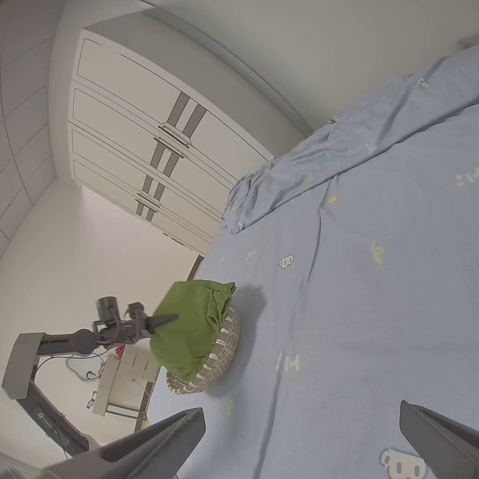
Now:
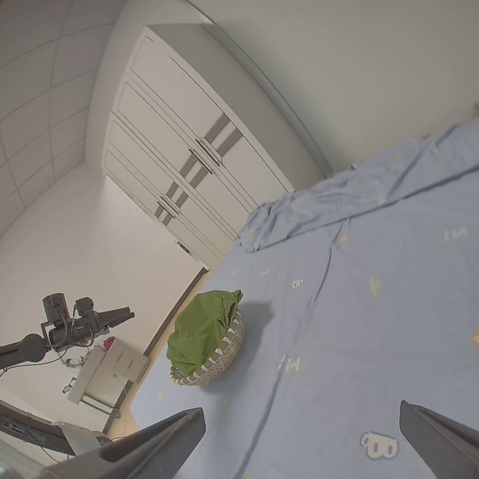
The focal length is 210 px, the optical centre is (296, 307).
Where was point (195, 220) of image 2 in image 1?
[177, 209]
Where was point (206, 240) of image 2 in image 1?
[193, 228]
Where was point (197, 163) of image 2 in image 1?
[166, 150]
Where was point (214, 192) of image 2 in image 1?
[190, 176]
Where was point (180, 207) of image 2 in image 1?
[159, 199]
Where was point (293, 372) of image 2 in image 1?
[294, 373]
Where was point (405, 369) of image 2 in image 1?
[429, 365]
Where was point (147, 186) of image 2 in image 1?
[122, 186]
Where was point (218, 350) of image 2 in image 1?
[212, 354]
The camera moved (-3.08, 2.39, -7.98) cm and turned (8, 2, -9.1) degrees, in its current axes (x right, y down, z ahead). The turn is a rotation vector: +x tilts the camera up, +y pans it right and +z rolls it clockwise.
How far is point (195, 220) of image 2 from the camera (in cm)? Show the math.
In image 1: (177, 209)
Lens distortion: too large to triangulate
Depth by eye ≈ 179.4 cm
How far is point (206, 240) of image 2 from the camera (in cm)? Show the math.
In image 1: (193, 228)
Lens distortion: too large to triangulate
Depth by eye ≈ 199.7 cm
